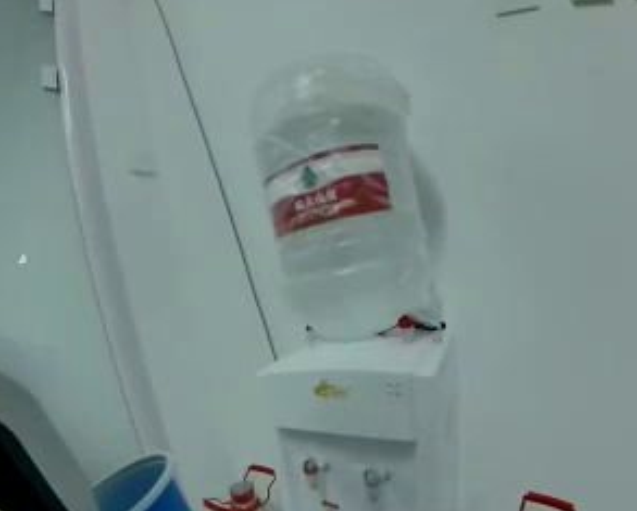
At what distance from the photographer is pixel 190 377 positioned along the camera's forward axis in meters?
0.880

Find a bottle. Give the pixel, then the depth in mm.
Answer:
(344, 203), 490 mm

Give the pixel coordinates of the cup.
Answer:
[133,501]

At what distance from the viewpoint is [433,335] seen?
566 mm

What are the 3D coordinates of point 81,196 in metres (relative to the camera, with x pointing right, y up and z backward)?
(-0.617, 0.200, -0.778)

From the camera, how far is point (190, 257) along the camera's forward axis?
935mm

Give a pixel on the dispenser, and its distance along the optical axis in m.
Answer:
(357, 440), 0.458 m

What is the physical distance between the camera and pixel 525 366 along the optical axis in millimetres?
573

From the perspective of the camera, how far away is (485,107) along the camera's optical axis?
0.622 m

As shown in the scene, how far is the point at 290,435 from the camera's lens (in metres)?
0.510

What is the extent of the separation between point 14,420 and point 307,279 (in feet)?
1.512

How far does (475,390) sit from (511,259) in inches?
10.05

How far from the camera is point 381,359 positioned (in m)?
0.466

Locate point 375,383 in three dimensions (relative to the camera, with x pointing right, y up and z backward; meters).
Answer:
(0.083, -0.170, -0.431)

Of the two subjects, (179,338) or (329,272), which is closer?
(329,272)

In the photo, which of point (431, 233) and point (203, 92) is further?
point (203, 92)

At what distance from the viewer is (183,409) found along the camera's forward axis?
0.833 metres

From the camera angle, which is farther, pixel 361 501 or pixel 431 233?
pixel 431 233

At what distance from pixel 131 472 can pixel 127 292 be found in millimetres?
814

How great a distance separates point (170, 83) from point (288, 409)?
100.4 cm
